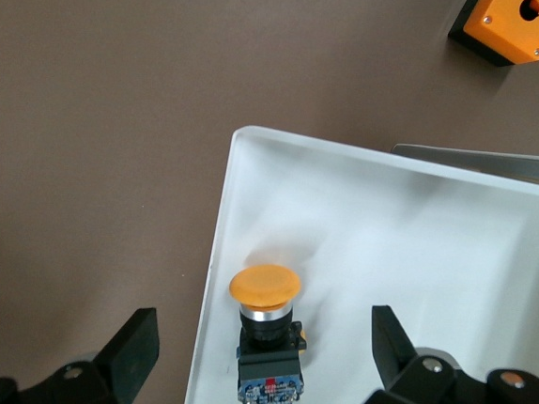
The distance separating the drawer at pixel (408, 225) from the fingertips is 10.4cm.
